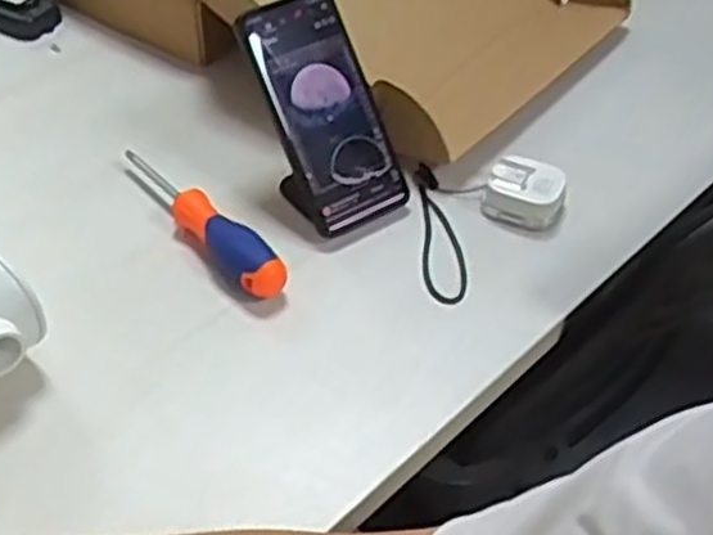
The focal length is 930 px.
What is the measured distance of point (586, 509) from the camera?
1.051 feet

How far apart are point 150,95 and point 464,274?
31.1 centimetres

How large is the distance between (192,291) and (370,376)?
13.5 centimetres

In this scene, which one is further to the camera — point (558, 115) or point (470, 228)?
point (558, 115)

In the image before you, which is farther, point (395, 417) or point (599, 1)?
point (599, 1)

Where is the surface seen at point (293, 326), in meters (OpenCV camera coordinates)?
(-0.040, 0.038, 0.595)

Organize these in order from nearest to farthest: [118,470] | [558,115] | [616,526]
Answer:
[616,526] → [118,470] → [558,115]

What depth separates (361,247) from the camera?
2.103ft

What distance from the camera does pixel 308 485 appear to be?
51.8 centimetres

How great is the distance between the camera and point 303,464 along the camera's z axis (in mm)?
529

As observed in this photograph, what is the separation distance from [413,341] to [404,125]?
0.174 meters

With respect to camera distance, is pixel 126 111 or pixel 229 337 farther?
pixel 126 111

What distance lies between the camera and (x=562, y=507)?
0.331 m

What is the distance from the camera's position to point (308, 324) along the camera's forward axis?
1.952 feet

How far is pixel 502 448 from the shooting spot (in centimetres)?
75.1

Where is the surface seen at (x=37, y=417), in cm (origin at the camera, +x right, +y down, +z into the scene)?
(-18.8, 8.8, 54.1)

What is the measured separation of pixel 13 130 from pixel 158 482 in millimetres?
382

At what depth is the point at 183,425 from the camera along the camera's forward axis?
1.778 feet

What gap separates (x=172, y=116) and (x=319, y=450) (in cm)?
32.7

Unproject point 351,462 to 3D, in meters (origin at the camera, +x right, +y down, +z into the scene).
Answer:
(-0.003, 0.112, 0.534)

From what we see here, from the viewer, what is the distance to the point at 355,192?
0.649 m

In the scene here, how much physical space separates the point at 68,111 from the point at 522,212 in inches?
15.25

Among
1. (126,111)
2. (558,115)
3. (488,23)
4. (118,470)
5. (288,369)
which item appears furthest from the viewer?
(488,23)
